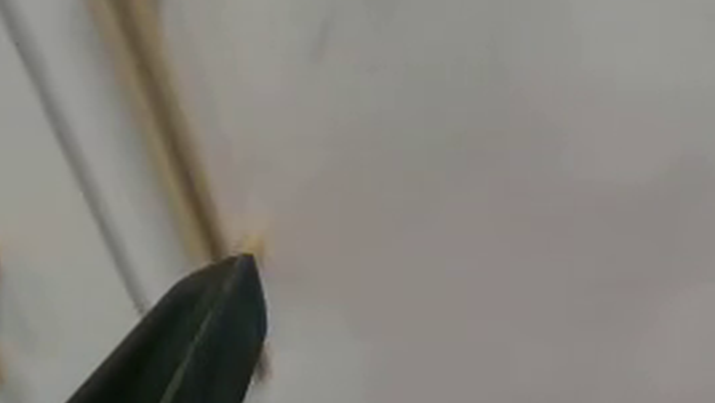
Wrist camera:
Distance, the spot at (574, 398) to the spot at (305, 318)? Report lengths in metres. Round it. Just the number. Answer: 0.11
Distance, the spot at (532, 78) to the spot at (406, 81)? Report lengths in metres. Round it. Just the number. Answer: 0.03
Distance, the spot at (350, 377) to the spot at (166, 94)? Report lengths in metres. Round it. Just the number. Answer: 0.13
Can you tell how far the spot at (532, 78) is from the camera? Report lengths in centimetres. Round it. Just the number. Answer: 24
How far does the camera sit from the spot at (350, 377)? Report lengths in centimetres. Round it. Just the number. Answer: 32
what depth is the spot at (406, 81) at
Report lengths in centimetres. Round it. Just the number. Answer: 25
